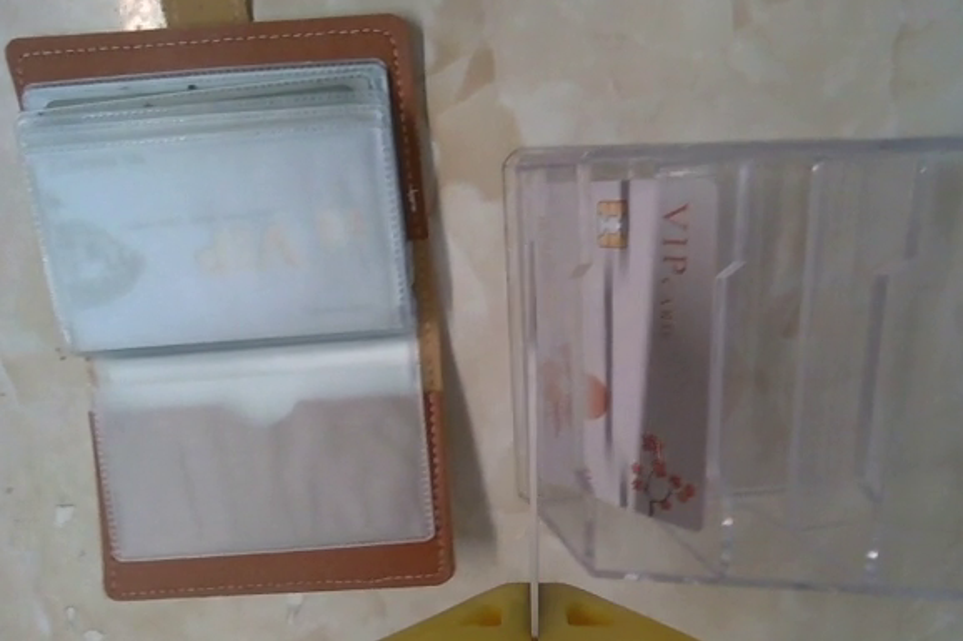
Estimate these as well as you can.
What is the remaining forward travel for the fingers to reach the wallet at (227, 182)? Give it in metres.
0.103
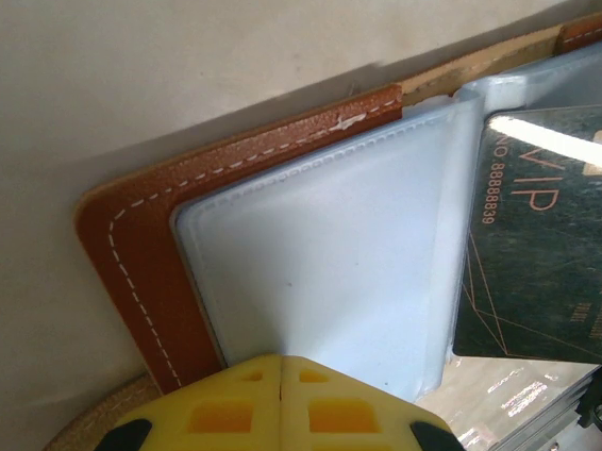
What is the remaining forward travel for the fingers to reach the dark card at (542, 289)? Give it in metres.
0.017
